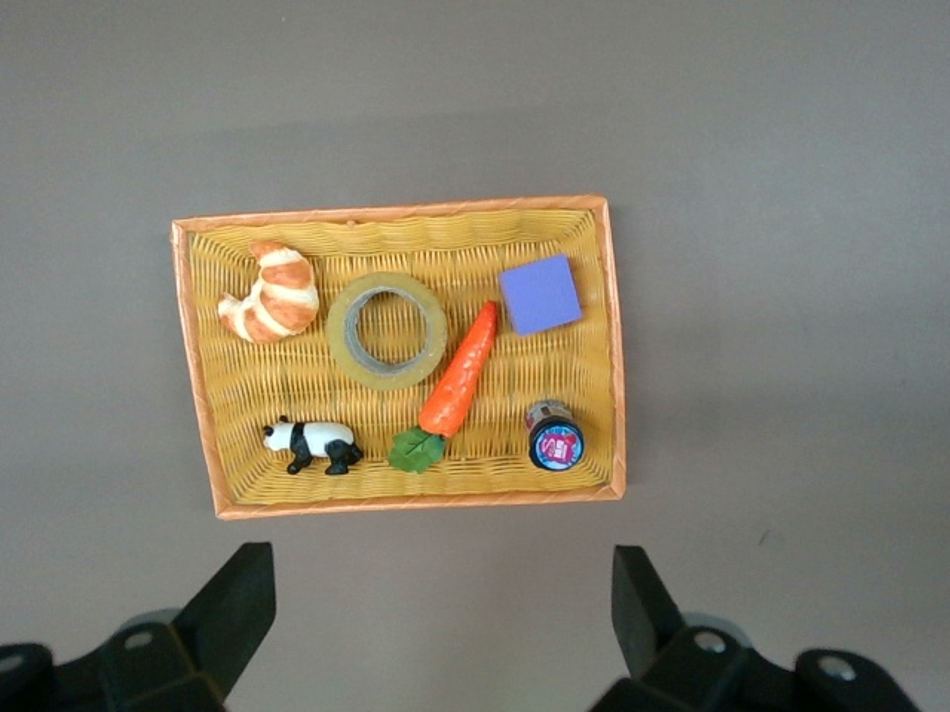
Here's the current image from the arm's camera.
In gripper coordinates, the offset from the fingertips to the tape is 8 centimetres left, 1 centimetre up and 38 centimetres forward.
The gripper's remaining advance to be level with the croissant is 38 centimetres.
The left/right displacement of the croissant relative to the tool tip is 17 centimetres left.
The forward offset of the basket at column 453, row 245 from the gripper's fingertips along the tool axis is 41 centimetres.
